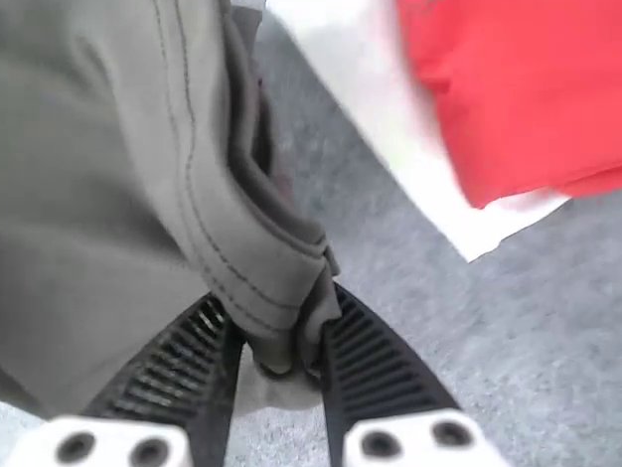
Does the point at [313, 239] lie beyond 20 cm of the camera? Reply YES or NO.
NO.
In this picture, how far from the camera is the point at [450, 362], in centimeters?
21.7 cm.
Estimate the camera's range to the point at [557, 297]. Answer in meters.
0.203 m.
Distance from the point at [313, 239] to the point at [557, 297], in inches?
5.8 in.
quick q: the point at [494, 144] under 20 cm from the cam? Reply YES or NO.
YES.
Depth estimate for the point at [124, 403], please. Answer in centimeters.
8.2 cm.
